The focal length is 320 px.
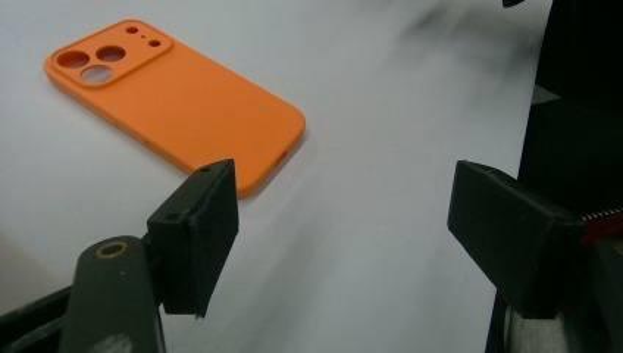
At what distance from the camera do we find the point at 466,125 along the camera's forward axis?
0.805ft

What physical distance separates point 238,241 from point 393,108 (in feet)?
0.501

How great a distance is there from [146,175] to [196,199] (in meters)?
0.116

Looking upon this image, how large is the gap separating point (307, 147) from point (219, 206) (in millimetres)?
125

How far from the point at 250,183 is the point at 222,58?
120mm

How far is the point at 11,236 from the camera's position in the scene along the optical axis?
14.2 cm

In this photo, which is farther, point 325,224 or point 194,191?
point 325,224

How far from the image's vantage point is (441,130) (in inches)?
9.34

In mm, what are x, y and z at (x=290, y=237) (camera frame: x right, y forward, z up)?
(-11, 168, -32)

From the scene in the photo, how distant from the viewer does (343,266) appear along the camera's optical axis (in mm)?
164

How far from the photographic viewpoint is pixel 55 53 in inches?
7.51

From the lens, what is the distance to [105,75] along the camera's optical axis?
0.193 meters

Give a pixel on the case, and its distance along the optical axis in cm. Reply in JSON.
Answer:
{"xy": [172, 99], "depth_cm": 19.1}

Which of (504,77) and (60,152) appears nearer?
(60,152)

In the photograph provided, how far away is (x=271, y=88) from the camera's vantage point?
229 millimetres

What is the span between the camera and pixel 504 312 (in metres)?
0.171

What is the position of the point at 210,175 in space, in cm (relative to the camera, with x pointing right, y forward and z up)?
(-2.8, 8.8, 0.0)

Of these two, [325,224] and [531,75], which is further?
[531,75]
